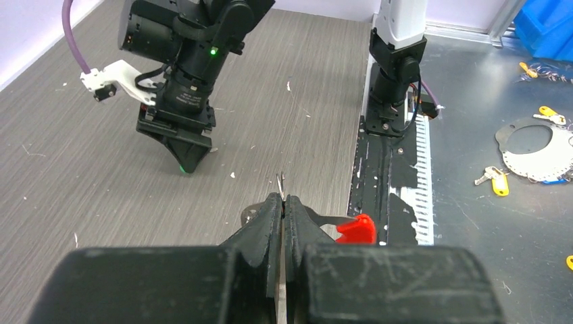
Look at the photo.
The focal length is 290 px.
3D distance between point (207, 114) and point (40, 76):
45.5 centimetres
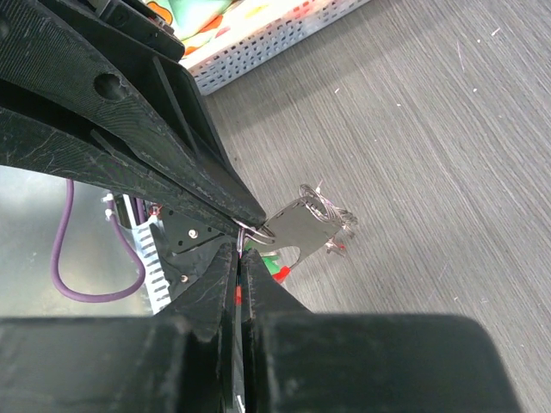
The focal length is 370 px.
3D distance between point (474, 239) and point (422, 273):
5.7 centimetres
